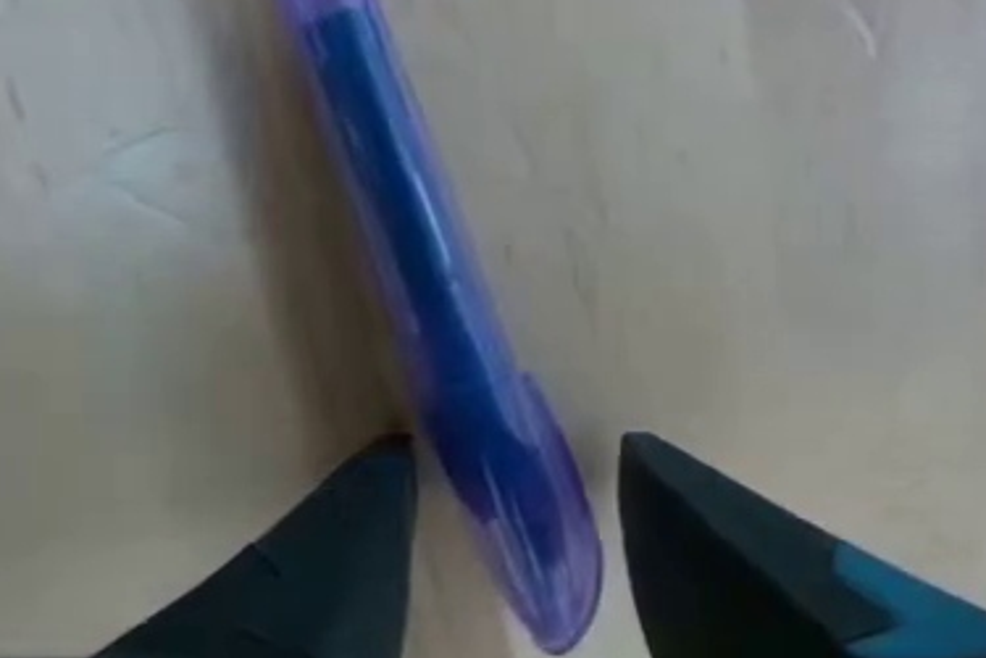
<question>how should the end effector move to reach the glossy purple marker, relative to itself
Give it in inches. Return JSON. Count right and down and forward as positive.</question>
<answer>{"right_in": -0.5, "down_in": -0.9, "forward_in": 0.0}</answer>
